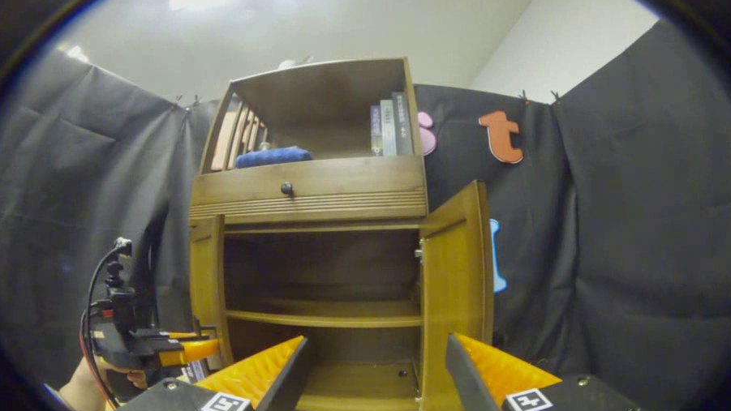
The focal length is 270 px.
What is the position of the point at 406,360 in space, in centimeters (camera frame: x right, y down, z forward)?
(15.1, 66.8, 82.0)

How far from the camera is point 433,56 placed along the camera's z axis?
2.039 m

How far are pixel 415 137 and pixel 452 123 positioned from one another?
544mm

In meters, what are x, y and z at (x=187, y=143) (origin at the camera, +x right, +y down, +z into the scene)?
(-0.819, -0.350, 0.963)

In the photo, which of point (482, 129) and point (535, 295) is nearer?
point (535, 295)

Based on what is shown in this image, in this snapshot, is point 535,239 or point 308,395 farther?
point 535,239

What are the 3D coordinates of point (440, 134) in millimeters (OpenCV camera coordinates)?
(306, -344, 1020)

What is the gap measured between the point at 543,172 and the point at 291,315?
1121mm

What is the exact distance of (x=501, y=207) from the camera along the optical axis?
0.908 m

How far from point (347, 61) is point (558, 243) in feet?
3.576

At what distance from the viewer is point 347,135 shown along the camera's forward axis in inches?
40.04

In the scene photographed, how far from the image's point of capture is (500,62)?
5.686 feet

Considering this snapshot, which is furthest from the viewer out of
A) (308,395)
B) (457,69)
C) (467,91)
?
(457,69)

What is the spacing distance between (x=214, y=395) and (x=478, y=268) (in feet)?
0.740

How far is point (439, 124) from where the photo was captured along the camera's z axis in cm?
103.2

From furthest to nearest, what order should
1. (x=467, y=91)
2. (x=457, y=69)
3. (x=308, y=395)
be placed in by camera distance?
(x=457, y=69) > (x=467, y=91) > (x=308, y=395)

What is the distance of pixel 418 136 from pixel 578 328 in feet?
3.527

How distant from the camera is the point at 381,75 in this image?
77.6 centimetres

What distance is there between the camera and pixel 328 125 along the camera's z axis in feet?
3.378

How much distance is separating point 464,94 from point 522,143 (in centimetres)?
37.4

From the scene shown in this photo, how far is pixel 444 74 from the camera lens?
2.269 metres

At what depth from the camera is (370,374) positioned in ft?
2.365
